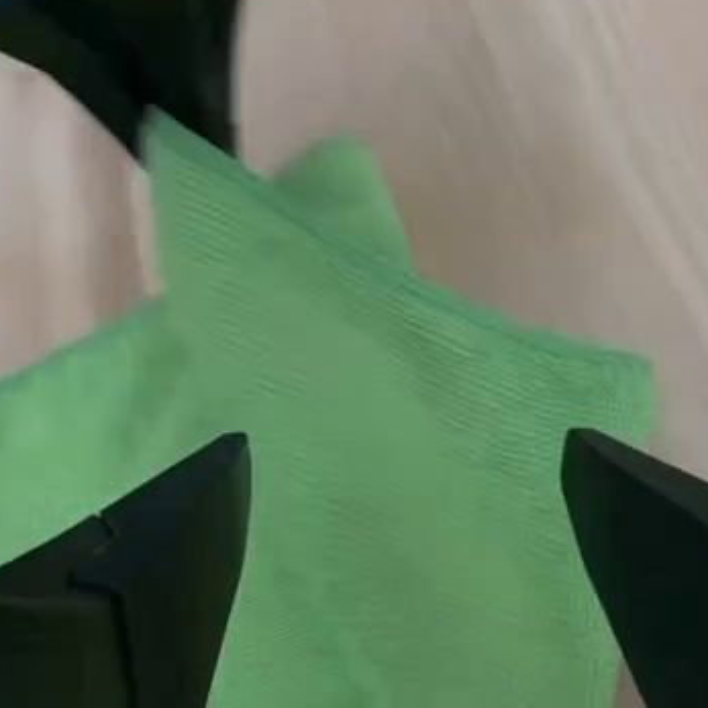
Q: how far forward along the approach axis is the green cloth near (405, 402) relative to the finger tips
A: 7.8 cm
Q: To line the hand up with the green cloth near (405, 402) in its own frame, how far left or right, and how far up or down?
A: Right: 0.8 cm, down: 2.7 cm
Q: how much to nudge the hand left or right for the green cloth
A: Right: 0.8 cm
